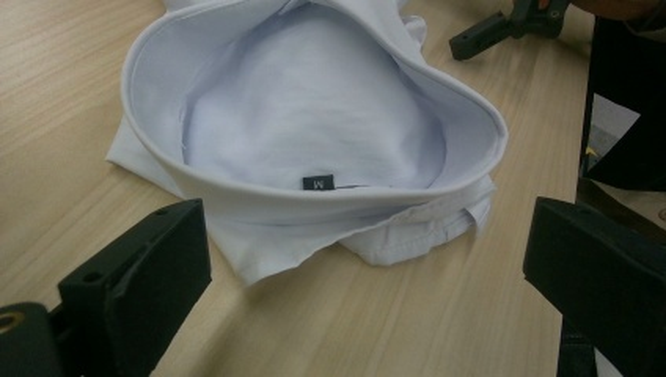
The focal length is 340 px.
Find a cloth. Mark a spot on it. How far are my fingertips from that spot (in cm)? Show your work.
Where the fingertips would meet: at (364, 208), depth ≈ 11.2 cm
Cloth: at (285, 93), depth ≈ 14.8 cm
Ahead = object depth - fingertip depth = 14.8 - 11.2 = 3.6 cm
Right of the fingertips ≈ -3.1 cm
Down from the fingertips ≈ -4.8 cm
Total distance = √(ahead² + right² + down²) = √(3.6² + (-3.1)² + (-4.8)²) = 6.8 cm
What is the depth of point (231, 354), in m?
0.132
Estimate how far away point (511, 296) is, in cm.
17.8
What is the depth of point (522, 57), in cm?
30.5
